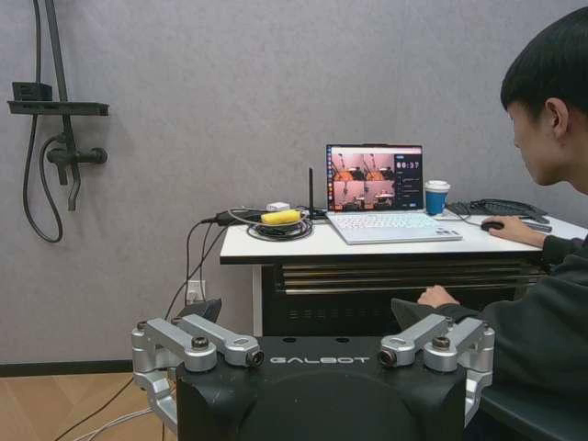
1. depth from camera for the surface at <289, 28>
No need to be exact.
Around 1.3 meters.
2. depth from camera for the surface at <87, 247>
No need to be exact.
Around 1.4 meters.
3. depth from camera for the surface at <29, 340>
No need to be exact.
Around 1.5 meters.
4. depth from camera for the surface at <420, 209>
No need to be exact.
Around 1.3 meters.
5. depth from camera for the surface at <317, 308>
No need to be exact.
Around 1.3 meters.
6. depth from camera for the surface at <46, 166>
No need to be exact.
Around 1.3 meters.
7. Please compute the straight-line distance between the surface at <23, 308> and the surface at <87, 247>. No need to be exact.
They're about 0.4 meters apart.
